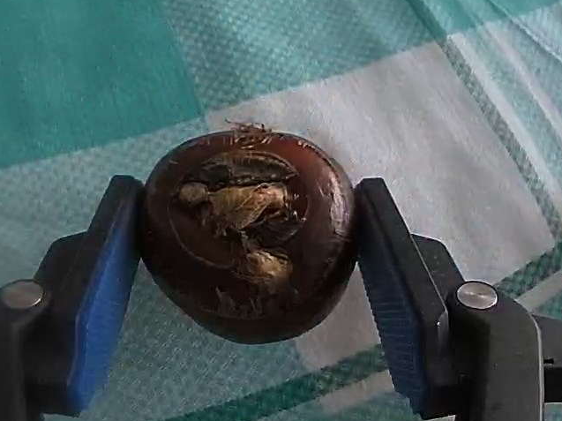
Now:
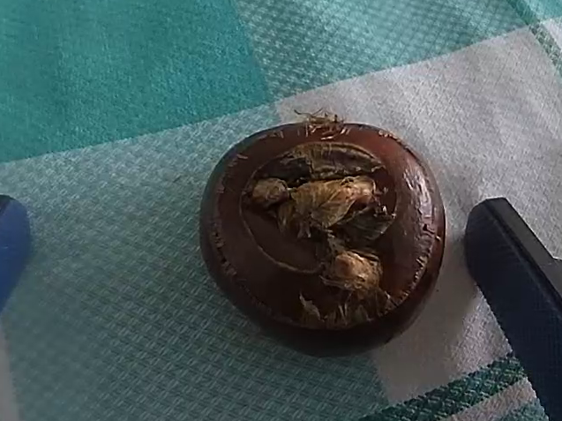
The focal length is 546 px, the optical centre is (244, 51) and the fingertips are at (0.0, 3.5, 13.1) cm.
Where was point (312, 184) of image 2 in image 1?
[229, 189]
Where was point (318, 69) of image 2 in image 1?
[242, 86]
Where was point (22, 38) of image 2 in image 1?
out of view
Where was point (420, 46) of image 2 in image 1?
[334, 62]
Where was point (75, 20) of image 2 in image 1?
[33, 48]
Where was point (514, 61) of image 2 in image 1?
[420, 73]
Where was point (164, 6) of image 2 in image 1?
[109, 33]
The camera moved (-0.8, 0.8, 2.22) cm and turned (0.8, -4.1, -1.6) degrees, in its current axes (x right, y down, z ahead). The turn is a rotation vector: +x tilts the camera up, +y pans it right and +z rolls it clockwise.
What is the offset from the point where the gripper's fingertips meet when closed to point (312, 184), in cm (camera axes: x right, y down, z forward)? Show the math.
Same point in image 1: (229, 189)
Lens distortion: small
Without the rotation = (229, 189) rotated by (-0.8, 4.1, 1.6) degrees = (264, 197)
Parallax in x = 264 - 312 = -48 px
Pixels from centre = 264 - 244 = 20 px
Depth = (focal length · move right - pixels from centre · move ahead) / parallax = (546 · (-0.8) - 20 · 2.22) / (-48) = (-436.8 - 44.4) / (-48) = -481.2 / (-48) = 10.0 cm
Right of the camera = (x - centre x) · depth / focal length = (312 - 244) · 10.0 / 546 = 1.2 cm
Down from the camera = (y - centre y) · depth / focal length = (184 - 51) · 10.0 / 546 = 2.4 cm
Offset = (right, down, depth) - fingertips = (1.2, 2.4, 10.0) - (0.0, 3.5, 13.1) = (1.2, -1.1, -3.1) cm
Between the fingers? maybe
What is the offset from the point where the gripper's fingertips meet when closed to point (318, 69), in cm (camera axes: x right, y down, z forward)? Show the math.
Same point in image 1: (242, 86)
Lens distortion: small
Without the rotation = (242, 86) rotated by (-0.8, 4.1, 1.6) degrees = (280, 94)
Parallax in x = 280 - 318 = -38 px
Pixels from centre = 280 - 244 = 36 px
Depth = (focal length · move right - pixels from centre · move ahead) / parallax = (546 · (-0.8) - 36 · 2.22) / (-38) = (-436.8 - 79.92) / (-38) = -516.72 / (-38) = 13.6 cm
Right of the camera = (x - centre x) · depth / focal length = (318 - 244) · 13.6 / 546 = 1.8 cm
Down from the camera = (y - centre y) · depth / focal length = (69 - 51) · 13.6 / 546 = 0.4 cm
Offset = (right, down, depth) - fingertips = (1.8, 0.4, 13.6) - (0.0, 3.5, 13.1) = (1.8, -3.1, 0.5) cm
Between the fingers? no
